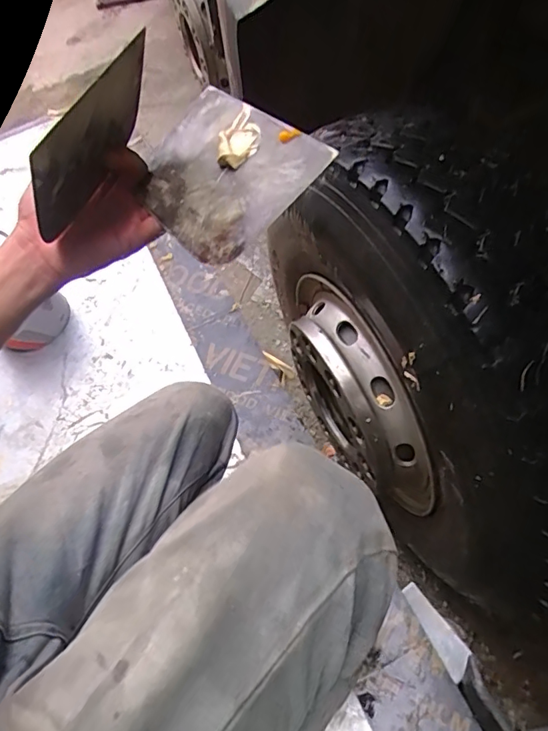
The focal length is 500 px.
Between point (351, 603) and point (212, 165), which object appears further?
point (212, 165)

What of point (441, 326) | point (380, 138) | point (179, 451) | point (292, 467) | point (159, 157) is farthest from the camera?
point (380, 138)

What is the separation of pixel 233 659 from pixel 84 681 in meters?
0.092

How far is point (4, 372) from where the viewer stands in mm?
934

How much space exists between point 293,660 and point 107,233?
33.4 cm

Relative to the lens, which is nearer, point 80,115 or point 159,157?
point 80,115

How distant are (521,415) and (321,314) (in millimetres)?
495

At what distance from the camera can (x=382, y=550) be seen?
33.1 cm

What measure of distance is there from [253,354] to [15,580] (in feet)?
1.774

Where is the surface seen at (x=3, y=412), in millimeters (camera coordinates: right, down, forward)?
(-486, 84, 902)

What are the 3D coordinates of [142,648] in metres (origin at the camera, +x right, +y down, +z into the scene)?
(-0.075, 0.162, 0.287)

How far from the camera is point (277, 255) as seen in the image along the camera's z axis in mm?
1174

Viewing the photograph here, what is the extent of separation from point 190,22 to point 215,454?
1.686 meters

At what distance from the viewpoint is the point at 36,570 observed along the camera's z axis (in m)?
0.454

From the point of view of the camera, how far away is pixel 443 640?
646 millimetres

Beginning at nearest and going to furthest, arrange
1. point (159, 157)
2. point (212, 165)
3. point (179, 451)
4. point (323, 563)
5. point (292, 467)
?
point (323, 563), point (292, 467), point (212, 165), point (159, 157), point (179, 451)

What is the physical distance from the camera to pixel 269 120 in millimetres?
373

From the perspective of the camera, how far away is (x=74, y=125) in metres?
0.331

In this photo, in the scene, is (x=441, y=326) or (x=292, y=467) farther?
(x=441, y=326)

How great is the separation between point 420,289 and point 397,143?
0.237 metres

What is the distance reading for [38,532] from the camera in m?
0.481

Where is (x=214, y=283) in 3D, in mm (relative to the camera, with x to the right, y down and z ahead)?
(-117, -162, 986)

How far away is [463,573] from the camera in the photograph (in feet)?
3.172
